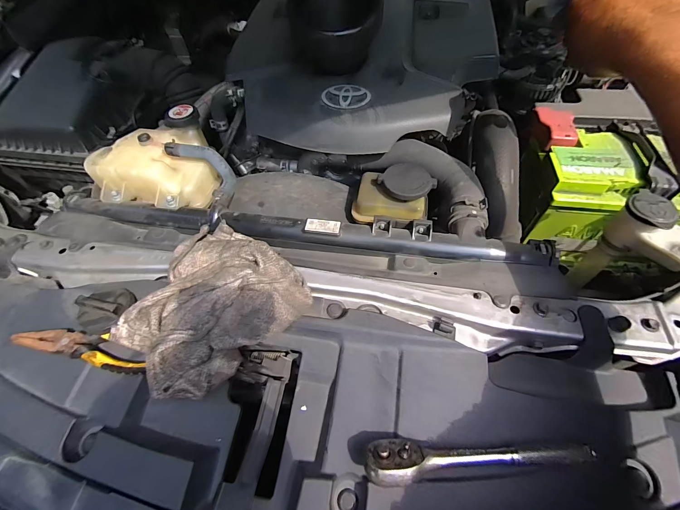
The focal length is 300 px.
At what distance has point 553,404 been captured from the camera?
11.69 inches

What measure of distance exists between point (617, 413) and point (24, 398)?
0.601m

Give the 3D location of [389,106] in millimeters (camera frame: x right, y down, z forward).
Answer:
(74, -224, 459)

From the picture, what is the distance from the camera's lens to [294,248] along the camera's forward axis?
404 millimetres

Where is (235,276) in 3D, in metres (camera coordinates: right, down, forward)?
(-0.118, 0.024, 0.344)

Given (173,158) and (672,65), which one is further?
(173,158)

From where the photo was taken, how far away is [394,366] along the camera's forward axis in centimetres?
31.7

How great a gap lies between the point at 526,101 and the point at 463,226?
1.473 feet

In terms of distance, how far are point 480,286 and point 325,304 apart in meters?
0.182

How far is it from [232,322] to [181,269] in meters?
0.102

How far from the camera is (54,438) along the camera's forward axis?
0.296m

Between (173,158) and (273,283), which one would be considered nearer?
(273,283)

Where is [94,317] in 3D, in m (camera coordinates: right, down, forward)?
(-0.269, 0.069, 0.332)

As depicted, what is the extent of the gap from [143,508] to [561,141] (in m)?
0.725

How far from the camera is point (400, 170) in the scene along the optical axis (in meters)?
0.422

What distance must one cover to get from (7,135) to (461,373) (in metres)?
0.870

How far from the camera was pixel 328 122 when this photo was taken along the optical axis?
45.7 cm

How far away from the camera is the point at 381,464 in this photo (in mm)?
248

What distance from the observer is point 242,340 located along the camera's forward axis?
315 mm

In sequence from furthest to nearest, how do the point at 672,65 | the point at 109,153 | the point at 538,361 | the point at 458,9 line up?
the point at 458,9, the point at 109,153, the point at 538,361, the point at 672,65

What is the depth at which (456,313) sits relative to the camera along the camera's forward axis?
1.101 feet

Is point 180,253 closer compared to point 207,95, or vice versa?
point 180,253

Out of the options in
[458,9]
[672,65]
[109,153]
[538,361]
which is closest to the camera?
[672,65]
